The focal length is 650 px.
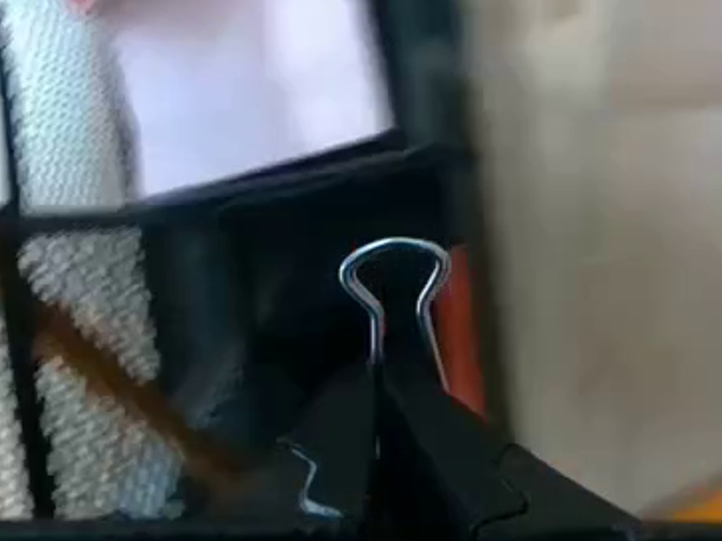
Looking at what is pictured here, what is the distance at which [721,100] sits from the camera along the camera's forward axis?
140 mm

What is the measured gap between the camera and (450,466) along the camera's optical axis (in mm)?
69

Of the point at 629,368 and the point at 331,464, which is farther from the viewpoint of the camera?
the point at 629,368

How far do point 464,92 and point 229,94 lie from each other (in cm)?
6.1

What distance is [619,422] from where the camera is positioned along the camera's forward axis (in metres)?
0.153

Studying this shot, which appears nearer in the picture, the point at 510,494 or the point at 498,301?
the point at 510,494

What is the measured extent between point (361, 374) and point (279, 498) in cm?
3.8

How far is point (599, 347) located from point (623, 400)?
1.4cm

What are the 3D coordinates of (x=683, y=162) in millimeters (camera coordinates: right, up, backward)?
(70, 24, -144)

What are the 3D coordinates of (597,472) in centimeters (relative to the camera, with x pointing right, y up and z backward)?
(5.7, -4.9, -15.6)

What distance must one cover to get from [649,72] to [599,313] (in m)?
0.055

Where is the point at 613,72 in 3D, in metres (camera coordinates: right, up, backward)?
(0.056, 0.044, -0.147)

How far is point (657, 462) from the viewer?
0.151 m

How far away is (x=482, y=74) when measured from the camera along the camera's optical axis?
15.8cm

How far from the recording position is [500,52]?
156 millimetres

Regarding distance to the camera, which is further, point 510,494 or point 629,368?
point 629,368

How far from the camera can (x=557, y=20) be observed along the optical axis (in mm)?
151

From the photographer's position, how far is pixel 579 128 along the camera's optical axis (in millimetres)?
151

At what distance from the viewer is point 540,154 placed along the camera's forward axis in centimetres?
15.5

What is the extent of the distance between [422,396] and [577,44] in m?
0.101
